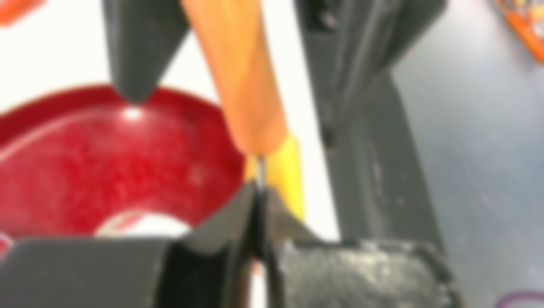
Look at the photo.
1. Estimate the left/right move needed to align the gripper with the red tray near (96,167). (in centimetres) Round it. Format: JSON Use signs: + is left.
{"left_cm": 15}
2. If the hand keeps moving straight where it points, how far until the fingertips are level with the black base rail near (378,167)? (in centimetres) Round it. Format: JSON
{"value_cm": 13}
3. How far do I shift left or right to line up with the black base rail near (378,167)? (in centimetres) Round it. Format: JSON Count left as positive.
{"left_cm": -14}
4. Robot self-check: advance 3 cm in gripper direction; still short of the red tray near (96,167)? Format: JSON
{"value": true}
